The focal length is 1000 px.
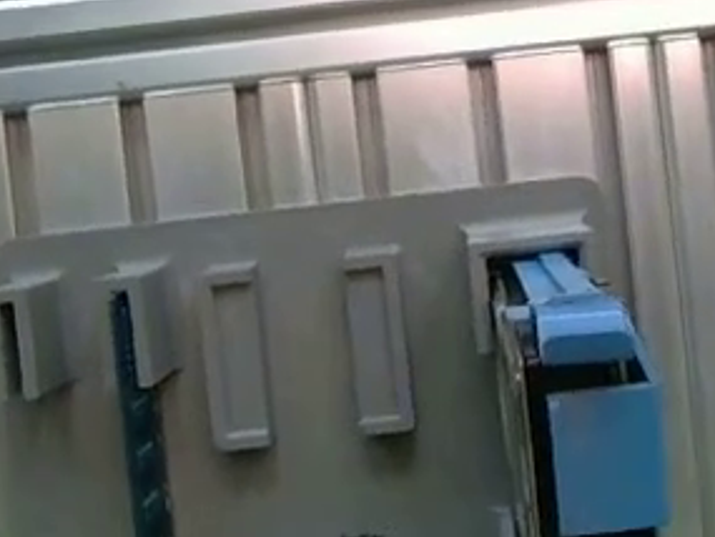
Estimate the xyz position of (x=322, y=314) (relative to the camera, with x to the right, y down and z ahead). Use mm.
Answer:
(-11, 15, 336)

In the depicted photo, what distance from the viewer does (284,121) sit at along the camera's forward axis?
0.339 meters

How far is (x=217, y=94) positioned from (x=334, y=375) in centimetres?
10.2

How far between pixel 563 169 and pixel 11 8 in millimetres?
194

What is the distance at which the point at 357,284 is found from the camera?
0.328m

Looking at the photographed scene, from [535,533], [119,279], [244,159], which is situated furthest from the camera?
[244,159]

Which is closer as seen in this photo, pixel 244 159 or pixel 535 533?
pixel 535 533

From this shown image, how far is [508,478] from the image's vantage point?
1.107 ft

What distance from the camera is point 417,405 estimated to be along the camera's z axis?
13.27 inches

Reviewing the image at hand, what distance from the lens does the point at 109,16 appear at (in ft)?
1.118

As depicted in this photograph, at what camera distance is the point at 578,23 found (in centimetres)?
32.4

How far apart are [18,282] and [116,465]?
0.070 meters

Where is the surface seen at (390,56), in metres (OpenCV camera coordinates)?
(0.011, -0.072, 0.332)

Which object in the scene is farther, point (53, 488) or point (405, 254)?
point (53, 488)

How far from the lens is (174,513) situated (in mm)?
353

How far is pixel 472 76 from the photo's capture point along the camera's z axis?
0.334m

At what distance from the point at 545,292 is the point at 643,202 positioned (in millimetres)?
127

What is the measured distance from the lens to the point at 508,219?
0.328 m

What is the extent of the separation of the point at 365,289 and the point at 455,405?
49 millimetres

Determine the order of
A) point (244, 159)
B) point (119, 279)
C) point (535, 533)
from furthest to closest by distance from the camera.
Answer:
point (244, 159) → point (119, 279) → point (535, 533)

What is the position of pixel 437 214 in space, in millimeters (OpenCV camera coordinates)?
(27, -18, 331)

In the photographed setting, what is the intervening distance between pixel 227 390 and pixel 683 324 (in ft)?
0.503

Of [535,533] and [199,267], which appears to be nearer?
[535,533]
